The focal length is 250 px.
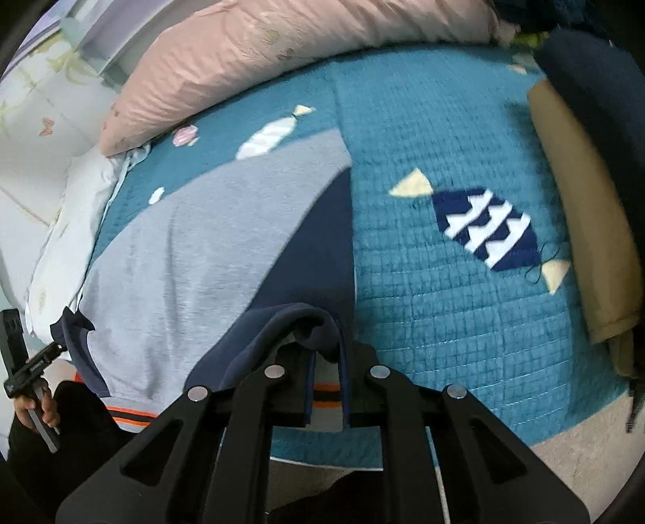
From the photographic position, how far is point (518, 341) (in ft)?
0.443

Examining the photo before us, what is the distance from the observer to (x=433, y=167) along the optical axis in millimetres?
211

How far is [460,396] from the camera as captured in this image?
5.9cm

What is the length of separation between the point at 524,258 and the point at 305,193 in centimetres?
18.6

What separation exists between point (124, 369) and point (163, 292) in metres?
0.111

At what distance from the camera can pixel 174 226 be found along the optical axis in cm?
21.7

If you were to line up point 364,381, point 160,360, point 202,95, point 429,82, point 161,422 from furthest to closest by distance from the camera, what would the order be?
1. point 202,95
2. point 429,82
3. point 160,360
4. point 364,381
5. point 161,422

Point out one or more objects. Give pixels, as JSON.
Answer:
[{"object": "dark garment", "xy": [597, 93]}, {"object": "tan roll", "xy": [585, 226]}]

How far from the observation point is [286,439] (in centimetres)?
16.3

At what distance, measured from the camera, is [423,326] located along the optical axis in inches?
6.55

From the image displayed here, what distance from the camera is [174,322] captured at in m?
0.185

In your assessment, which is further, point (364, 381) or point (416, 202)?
point (416, 202)

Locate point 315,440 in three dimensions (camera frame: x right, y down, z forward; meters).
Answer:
(-0.005, 0.135, 0.156)

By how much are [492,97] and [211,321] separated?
1.341 ft

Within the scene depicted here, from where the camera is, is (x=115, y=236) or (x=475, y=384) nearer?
(x=475, y=384)

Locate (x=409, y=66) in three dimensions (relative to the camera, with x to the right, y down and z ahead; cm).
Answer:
(13.8, -31.4, 28.7)

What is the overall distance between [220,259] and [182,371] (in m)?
0.100

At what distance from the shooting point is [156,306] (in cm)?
19.6
